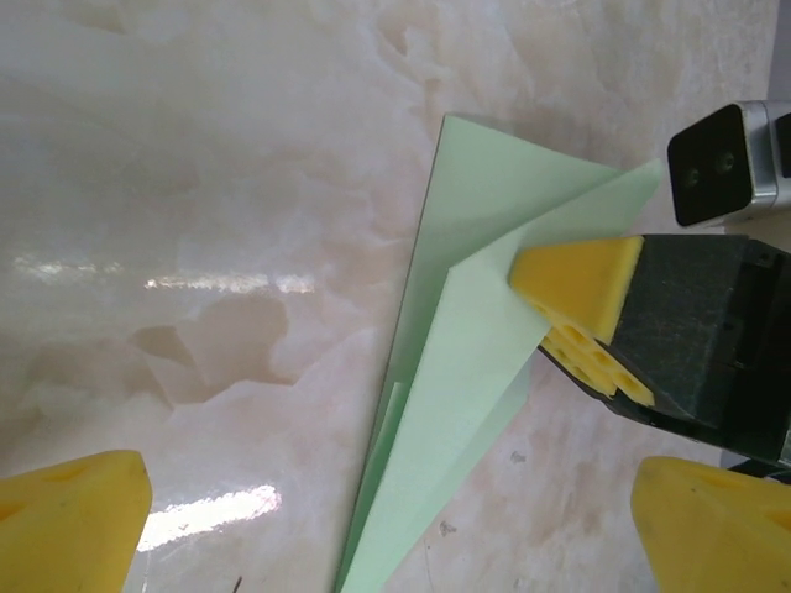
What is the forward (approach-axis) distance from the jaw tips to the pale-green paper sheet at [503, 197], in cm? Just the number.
11.4
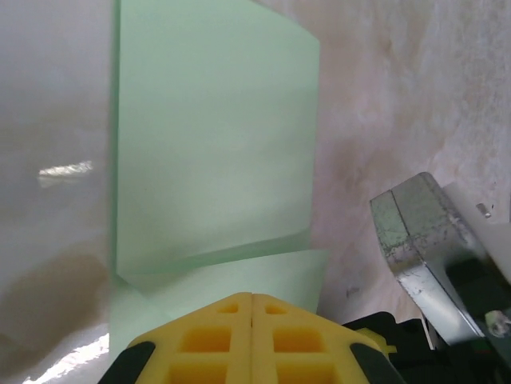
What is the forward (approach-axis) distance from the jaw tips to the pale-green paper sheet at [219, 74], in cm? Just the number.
5.5
